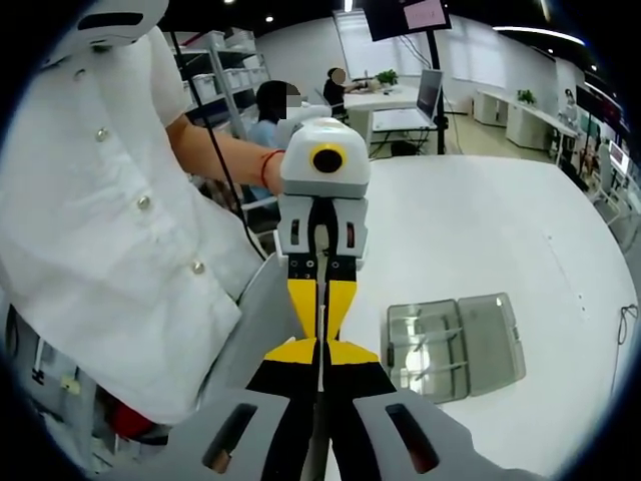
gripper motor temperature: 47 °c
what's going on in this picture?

someone in a white top is holding a gripper device with yellow and black tips up to another gripper by a white table in an office or lab.

distance camera the box at (457, 346)

24.9 cm.

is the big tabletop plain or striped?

plain

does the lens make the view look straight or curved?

it looks curved, with fisheye distortion and dark corners.

Depth check: is the point at (285, 288) in front of the point at (165, 363) from the camera's point of view?

No.

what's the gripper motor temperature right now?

the gripper motor is at 47 °c.

